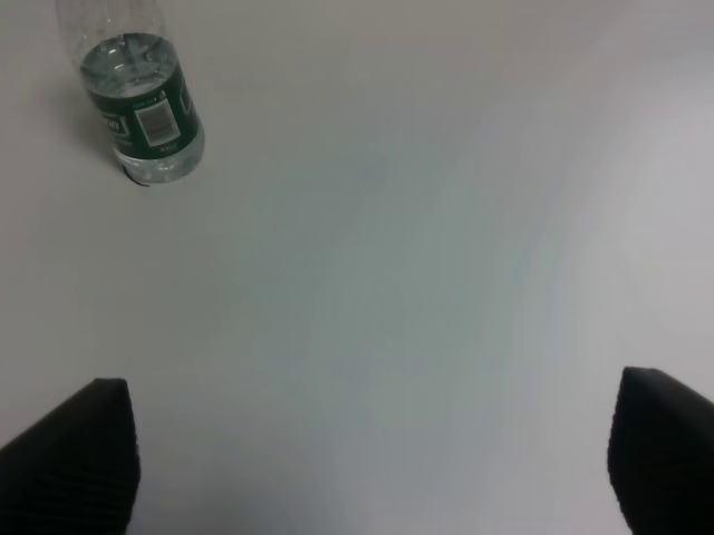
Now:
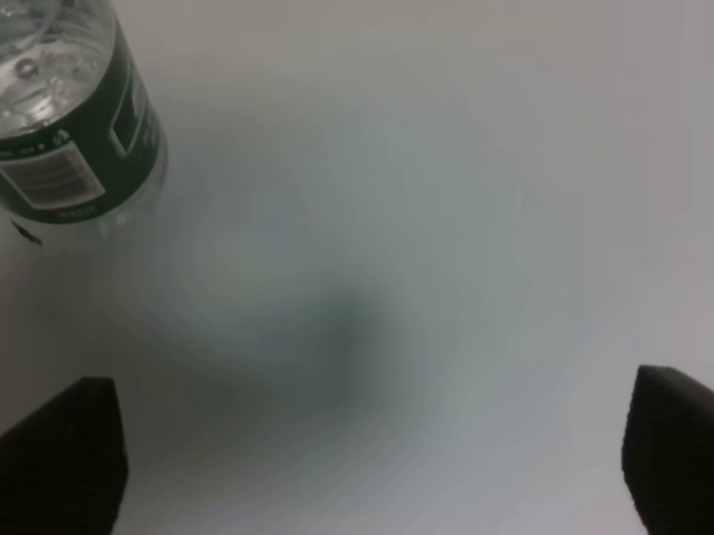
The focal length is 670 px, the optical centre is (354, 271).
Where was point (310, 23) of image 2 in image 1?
[259, 73]
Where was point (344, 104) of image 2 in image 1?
[284, 101]
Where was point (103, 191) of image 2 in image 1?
[179, 133]
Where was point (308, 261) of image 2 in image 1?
[281, 166]
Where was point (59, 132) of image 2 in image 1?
[161, 91]
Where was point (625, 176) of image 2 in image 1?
[433, 100]
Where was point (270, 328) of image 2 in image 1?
[268, 194]
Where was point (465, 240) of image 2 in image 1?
[358, 141]
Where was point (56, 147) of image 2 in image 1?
[160, 100]
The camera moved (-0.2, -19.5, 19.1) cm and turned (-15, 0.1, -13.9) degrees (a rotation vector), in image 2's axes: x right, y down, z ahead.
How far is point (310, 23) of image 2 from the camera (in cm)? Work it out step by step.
Same point in image 1: (259, 73)
Lens distortion: small
Without the rotation = (259, 73) rotated by (15, -0.1, 13.9) degrees = (325, -158)
Disparity in y = -158 - 23 = -181 px
Pixels from centre = -158 - 271 = -429 px
Depth = (focal length * move down - pixels from centre * move ahead) / disparity = (670 * (-19.5) - (-429) * 19.1) / (-181) = (-13065 - (-8193.9)) / (-181) = -4871.1 / (-181) = 26.9 cm
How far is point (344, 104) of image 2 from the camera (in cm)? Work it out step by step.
Same point in image 1: (284, 101)
Lens distortion: small
Without the rotation = (284, 101) rotated by (15, -0.1, 13.9) degrees = (345, -116)
Disparity in y = -116 - 104 = -220 px
Pixels from centre = -116 - 271 = -387 px
Depth = (focal length * move down - pixels from centre * move ahead) / disparity = (670 * (-19.5) - (-387) * 19.1) / (-220) = (-13065 - (-7391.7)) / (-220) = -5673.3 / (-220) = 25.8 cm
